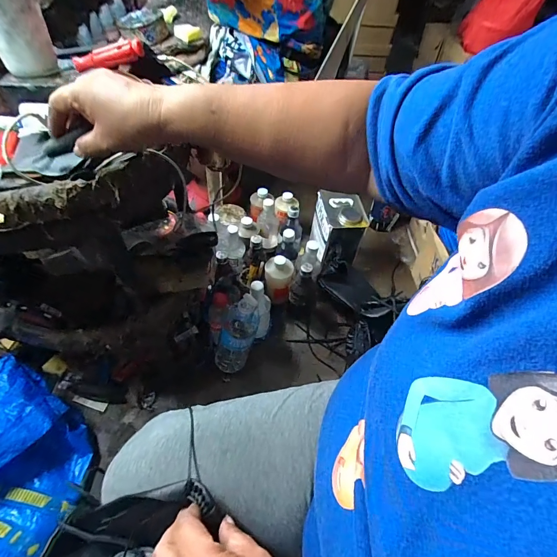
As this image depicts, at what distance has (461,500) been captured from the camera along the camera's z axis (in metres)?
0.157

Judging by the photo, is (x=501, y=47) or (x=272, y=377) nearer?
(x=501, y=47)

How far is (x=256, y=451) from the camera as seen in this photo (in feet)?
1.121

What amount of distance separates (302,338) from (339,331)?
0.334ft

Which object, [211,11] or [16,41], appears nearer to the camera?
[16,41]

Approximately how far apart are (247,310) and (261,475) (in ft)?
1.258

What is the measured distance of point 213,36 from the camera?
0.777 meters

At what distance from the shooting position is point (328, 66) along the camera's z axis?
0.861 metres

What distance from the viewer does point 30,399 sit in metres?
0.628

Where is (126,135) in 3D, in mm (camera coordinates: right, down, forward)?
(-141, -133, 321)

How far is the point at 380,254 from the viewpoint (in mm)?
1123

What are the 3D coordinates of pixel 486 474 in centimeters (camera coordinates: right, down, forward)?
(9.2, 8.7, 15.4)

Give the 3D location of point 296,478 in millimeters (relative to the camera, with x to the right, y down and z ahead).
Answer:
(17, 192, 332)

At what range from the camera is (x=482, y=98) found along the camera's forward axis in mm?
200

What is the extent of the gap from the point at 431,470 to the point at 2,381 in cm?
72.1

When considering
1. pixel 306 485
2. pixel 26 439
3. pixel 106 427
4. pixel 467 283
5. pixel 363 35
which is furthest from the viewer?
pixel 363 35

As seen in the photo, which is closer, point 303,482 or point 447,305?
point 447,305

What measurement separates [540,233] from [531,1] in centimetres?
98.7

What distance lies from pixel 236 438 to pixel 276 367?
1.690ft

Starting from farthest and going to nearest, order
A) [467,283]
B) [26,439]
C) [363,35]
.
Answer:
1. [363,35]
2. [26,439]
3. [467,283]

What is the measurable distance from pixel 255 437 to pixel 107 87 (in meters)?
0.360

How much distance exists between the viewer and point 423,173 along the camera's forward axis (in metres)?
0.244

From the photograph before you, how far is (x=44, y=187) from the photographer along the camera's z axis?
0.368 m
